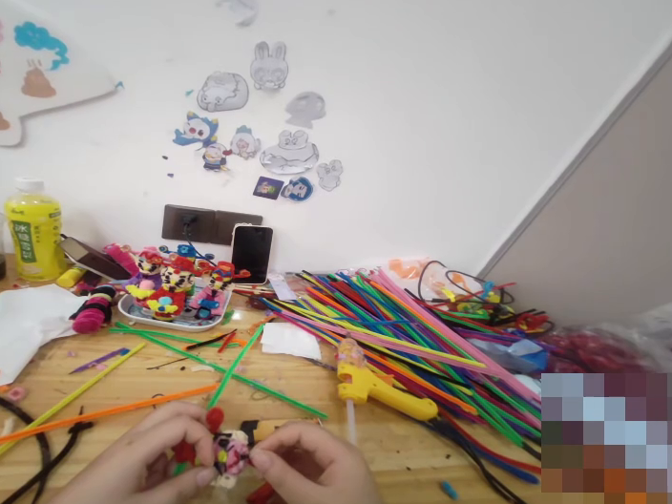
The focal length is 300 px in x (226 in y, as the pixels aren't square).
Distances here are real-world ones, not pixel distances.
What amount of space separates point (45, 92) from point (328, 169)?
0.423 metres

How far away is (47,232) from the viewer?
345 millimetres

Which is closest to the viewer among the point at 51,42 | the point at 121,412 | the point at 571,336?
the point at 121,412

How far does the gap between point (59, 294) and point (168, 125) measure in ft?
1.180

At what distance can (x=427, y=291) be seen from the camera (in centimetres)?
64.3

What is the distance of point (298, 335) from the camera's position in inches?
17.27

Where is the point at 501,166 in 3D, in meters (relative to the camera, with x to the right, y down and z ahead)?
(0.272, -0.198, 0.611)

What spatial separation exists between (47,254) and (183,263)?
0.238 meters

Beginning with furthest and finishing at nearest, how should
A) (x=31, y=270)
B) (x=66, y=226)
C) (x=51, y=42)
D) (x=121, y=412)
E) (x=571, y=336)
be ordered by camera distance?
(x=571, y=336)
(x=66, y=226)
(x=31, y=270)
(x=51, y=42)
(x=121, y=412)

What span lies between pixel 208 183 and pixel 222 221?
0.297 ft

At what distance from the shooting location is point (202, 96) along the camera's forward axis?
388 mm

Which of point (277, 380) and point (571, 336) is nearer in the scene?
point (277, 380)

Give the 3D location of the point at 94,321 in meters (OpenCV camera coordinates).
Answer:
(-0.283, 0.111, 0.304)

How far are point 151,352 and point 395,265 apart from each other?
51.6cm

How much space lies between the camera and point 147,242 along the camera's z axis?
1.577 feet

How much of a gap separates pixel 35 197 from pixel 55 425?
1.190ft

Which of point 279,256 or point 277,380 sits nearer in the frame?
point 277,380

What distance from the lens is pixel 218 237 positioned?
20.43 inches

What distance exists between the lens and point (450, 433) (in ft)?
1.219

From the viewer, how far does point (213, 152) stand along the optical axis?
17.13 inches

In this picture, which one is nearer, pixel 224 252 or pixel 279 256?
pixel 224 252

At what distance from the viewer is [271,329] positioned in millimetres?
429

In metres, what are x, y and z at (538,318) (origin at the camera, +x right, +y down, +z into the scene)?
(0.325, 0.148, 0.617)
